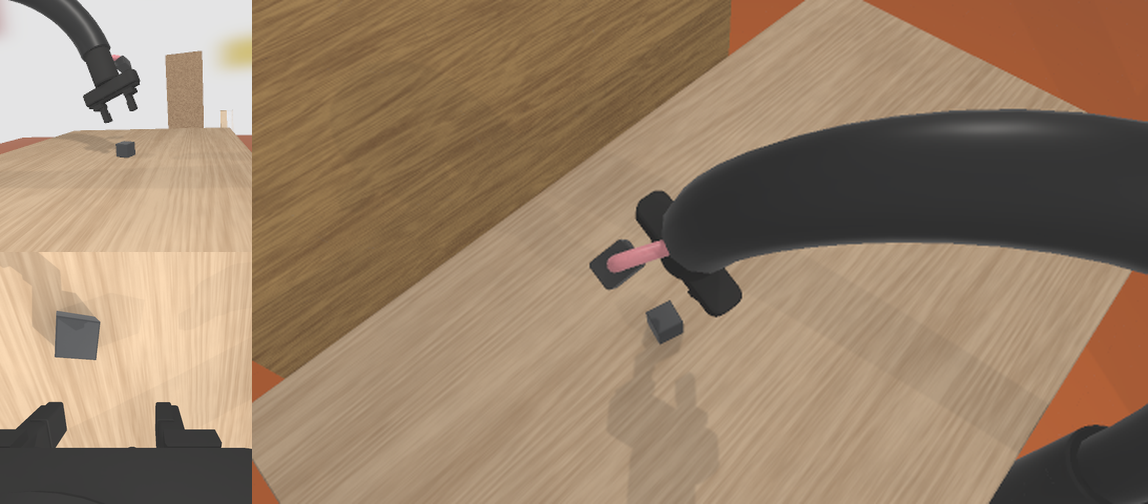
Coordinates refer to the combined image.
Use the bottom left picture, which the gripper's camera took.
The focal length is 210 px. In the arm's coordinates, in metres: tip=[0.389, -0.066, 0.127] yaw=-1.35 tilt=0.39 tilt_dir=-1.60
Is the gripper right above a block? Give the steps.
Block: at (76, 336)
Spot straight below the gripper: (89, 363)
Gap right in the picture ≈ -0.010 m
Gap up in the picture ≈ 0.035 m
Picture right, in the arm's axes = (cos(yaw), sin(yaw)) = (cos(-1.35), sin(-1.35)) = (0.219, -0.976)
Picture up, in the arm's axes = (-sin(yaw), cos(yaw)) = (0.976, 0.219)
Move = gap right × picture right + gap up × picture up = -0.010 × (0.219, -0.976) + 0.035 × (0.976, 0.219) = (0.032, 0.017) m
Target = tip + move = (0.389, -0.066) + (0.032, 0.017) = (0.421, -0.049) m
Distance to move = √(0.032² + 0.017²) = 0.036 m
Lined up (within 0.02 m)? 0.036 ≥ 0.02, so no
